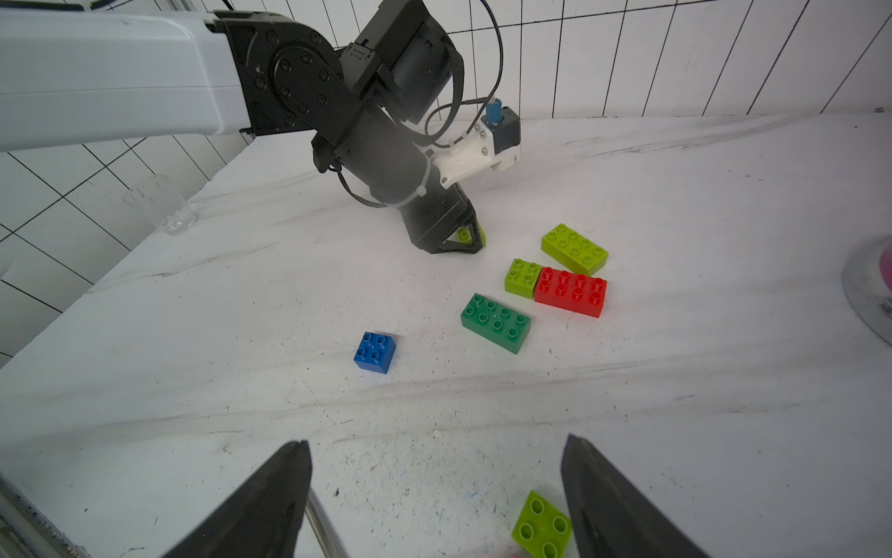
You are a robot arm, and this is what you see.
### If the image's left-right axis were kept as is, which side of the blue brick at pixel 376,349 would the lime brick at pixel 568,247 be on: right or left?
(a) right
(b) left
a

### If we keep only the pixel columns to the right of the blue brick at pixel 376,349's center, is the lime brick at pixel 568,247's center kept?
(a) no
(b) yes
b

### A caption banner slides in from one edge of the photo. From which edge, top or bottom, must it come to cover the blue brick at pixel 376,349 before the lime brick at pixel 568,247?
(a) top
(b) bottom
b

